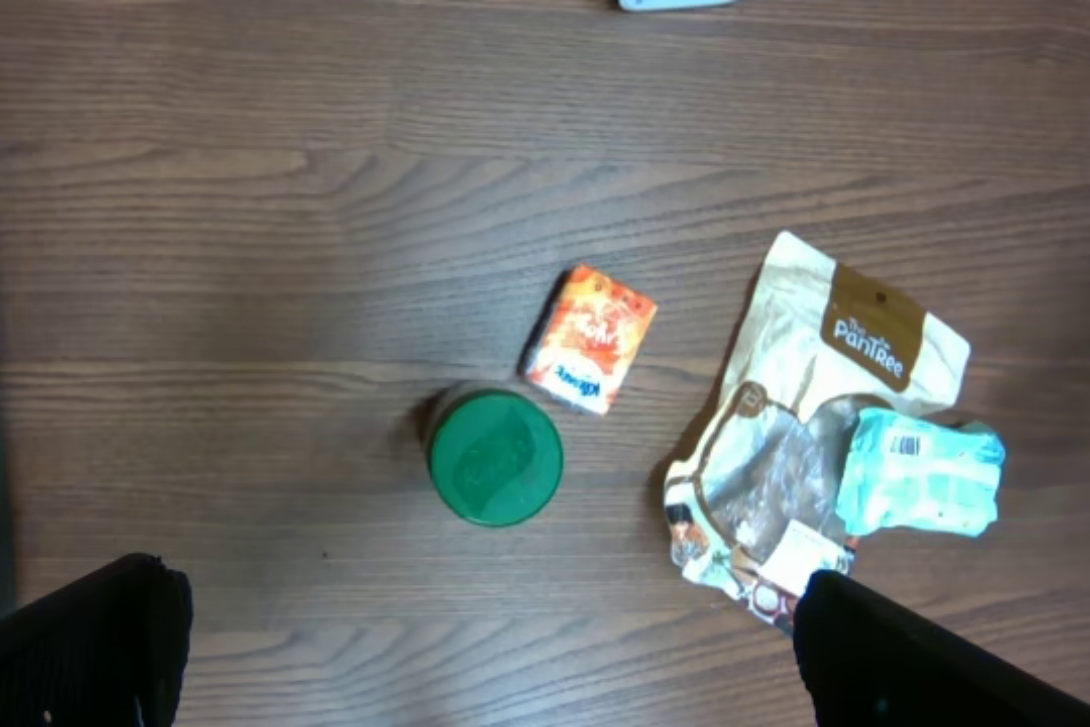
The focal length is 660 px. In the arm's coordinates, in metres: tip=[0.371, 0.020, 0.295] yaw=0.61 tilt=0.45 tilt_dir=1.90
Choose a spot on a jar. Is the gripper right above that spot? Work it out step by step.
Jar: pixel (495, 455)
Where the gripper would land: (416, 409)
Offset right in the picture ≈ 0.036 m
Offset up in the picture ≈ -0.015 m
Picture right, in the arm's axes = (cos(yaw), sin(yaw)) = (cos(0.61), sin(0.61)) = (0.820, 0.573)
Picture up, in the arm's axes = (-sin(yaw), cos(yaw)) = (-0.573, 0.820)
Move = offset right × picture right + offset up × picture up = 0.036 × (0.820, 0.573) + (-0.015) × (-0.573, 0.820) = (0.038, 0.008) m
Target = tip + move = (0.371, 0.020) + (0.038, 0.008) = (0.409, 0.028) m
Length of the move = √(0.038² + 0.008²) = 0.039 m
Lined up (within 0.02 m)? 0.039 ≥ 0.02, so no
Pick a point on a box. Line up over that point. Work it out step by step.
Box: pixel (590, 338)
Where the gripper would land: (416, 409)
Offset right in the picture ≈ 0.097 m
Offset up in the picture ≈ 0.043 m
Picture right, in the arm's axes = (cos(yaw), sin(yaw)) = (cos(0.61), sin(0.61)) = (0.820, 0.573)
Picture up, in the arm's axes = (-sin(yaw), cos(yaw)) = (-0.573, 0.820)
Move = offset right × picture right + offset up × picture up = 0.097 × (0.820, 0.573) + 0.043 × (-0.573, 0.820) = (0.055, 0.091) m
Target = tip + move = (0.371, 0.020) + (0.055, 0.091) = (0.426, 0.111) m
Length of the move = √(0.055² + 0.091²) = 0.106 m
Lined up before the move (within 0.02 m)? 0.106 ≥ 0.02, so no
